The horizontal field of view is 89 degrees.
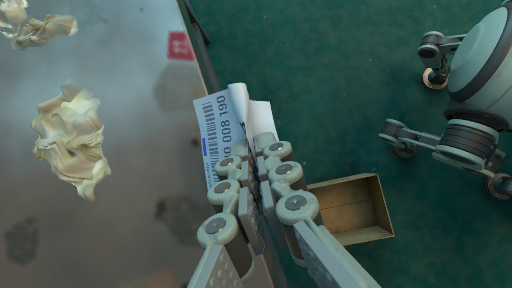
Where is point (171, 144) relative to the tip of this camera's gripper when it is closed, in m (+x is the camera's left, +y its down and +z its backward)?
(0.083, -0.011, -0.105)

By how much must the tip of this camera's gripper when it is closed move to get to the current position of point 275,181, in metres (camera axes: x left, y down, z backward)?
(-0.007, 0.003, 0.042)

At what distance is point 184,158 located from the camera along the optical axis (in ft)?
0.83

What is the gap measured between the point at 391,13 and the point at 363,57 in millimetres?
209

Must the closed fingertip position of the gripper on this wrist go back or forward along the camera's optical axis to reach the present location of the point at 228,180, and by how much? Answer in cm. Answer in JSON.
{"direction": "back", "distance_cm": 3.1}

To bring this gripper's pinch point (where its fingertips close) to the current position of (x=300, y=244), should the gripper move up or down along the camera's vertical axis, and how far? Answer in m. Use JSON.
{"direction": "down", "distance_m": 0.019}

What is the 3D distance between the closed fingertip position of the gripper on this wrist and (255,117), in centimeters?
4.1

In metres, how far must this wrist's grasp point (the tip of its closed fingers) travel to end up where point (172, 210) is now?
0.14

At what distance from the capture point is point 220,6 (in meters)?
1.13

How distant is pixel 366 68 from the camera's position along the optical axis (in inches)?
40.49

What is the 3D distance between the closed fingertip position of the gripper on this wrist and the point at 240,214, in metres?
0.06

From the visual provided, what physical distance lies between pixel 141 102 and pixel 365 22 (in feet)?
3.47

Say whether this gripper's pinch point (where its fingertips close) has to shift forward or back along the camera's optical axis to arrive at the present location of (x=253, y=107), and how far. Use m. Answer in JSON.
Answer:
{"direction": "forward", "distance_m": 0.029}

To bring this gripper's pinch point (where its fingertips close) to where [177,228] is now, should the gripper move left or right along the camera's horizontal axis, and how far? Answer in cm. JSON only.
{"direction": "left", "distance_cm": 7.5}

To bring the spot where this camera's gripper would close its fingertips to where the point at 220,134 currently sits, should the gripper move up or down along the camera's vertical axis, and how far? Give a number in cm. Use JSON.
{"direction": "up", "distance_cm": 1.9}

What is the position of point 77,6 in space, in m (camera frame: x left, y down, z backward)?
(0.194, -0.150, -0.284)

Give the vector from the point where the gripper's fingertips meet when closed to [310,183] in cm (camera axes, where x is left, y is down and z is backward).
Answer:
(-21.1, 14.1, -86.3)

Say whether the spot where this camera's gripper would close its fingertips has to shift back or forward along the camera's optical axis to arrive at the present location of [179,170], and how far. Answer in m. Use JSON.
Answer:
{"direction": "forward", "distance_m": 0.102}

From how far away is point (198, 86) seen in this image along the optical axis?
0.26m

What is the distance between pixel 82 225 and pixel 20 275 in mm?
82
